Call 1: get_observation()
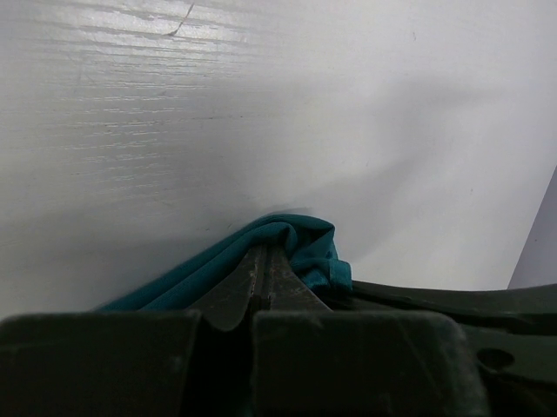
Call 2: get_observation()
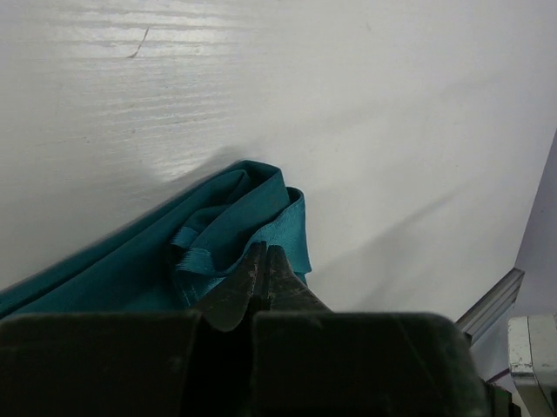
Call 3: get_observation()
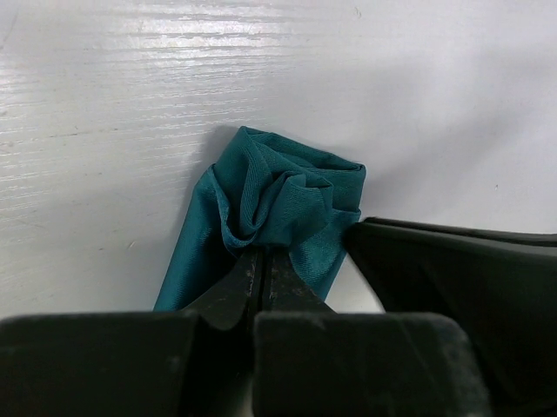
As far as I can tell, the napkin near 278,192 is 128 millimetres from the camera.
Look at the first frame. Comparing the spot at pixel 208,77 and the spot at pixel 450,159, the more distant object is the spot at pixel 450,159.
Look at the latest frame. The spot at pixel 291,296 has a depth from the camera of 86 millimetres.
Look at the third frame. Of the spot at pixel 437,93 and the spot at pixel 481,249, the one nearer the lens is the spot at pixel 481,249.
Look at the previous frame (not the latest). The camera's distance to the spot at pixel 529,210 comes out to 529 millimetres.
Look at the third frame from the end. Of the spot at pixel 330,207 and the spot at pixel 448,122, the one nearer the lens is the spot at pixel 330,207.
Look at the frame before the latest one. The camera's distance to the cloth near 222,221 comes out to 146 millimetres.
